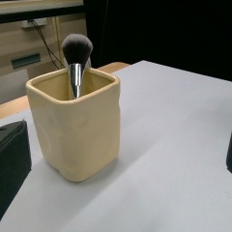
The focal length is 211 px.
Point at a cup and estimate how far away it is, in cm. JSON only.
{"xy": [75, 128], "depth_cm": 19.7}
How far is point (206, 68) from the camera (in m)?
1.07
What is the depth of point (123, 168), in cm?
26.3
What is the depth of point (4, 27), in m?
1.26
